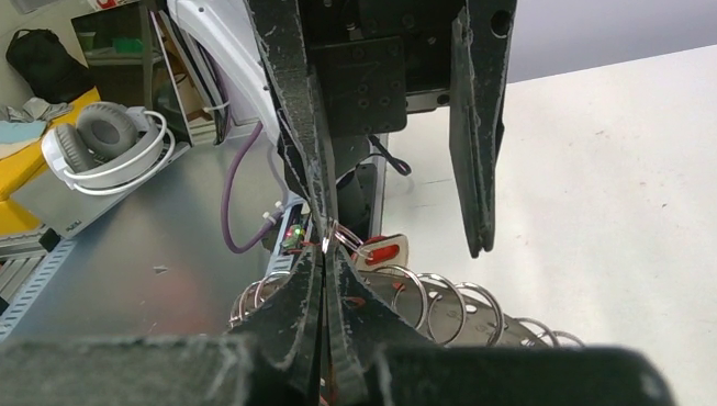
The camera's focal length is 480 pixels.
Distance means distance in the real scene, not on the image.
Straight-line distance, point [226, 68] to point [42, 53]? 260.1 cm
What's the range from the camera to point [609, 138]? 54.9 cm
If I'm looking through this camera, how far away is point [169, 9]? 48.4 cm
